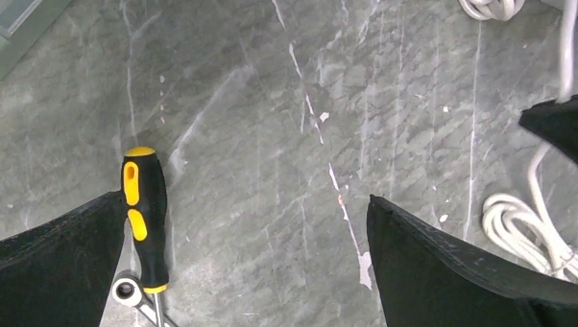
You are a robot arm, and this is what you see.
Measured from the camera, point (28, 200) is 10.9 inches away.
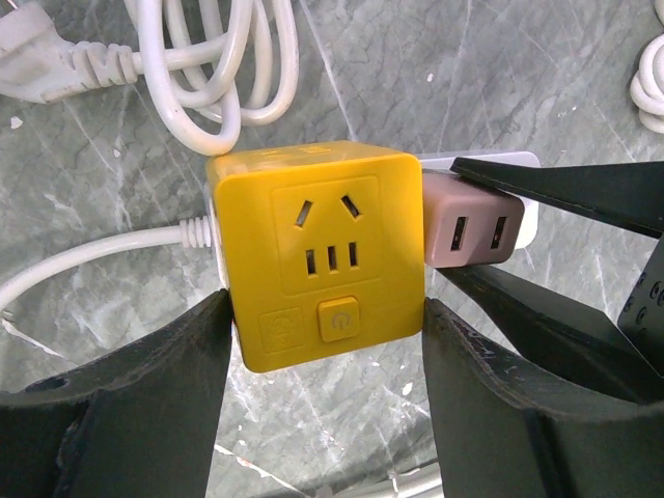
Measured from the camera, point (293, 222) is 4.8 inches away.
